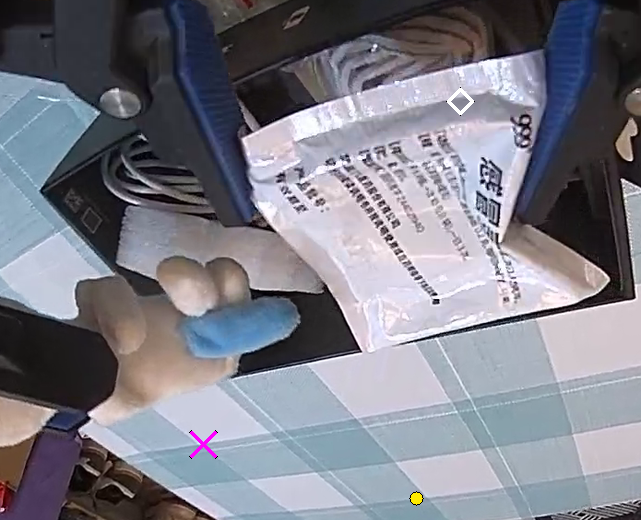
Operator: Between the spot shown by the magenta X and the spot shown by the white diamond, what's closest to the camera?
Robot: The spot shown by the white diamond
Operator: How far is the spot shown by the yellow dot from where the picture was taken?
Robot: 0.488 metres
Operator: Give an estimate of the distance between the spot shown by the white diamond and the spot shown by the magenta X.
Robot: 0.428 metres
